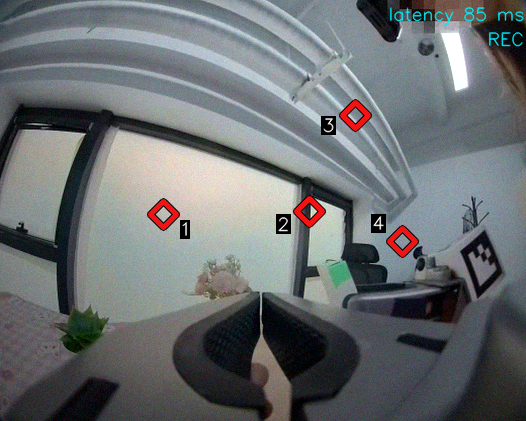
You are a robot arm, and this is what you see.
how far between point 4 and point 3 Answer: About 226.4cm.
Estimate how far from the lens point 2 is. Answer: Somewhere near 142.2cm.
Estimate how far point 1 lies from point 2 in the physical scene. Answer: I'd say 120.4cm.
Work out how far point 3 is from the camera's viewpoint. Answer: Approximately 92.6cm.
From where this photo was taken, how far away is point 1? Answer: It's roughly 85.2cm from the lens.
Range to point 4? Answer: Roughly 196.3cm from the viewpoint.
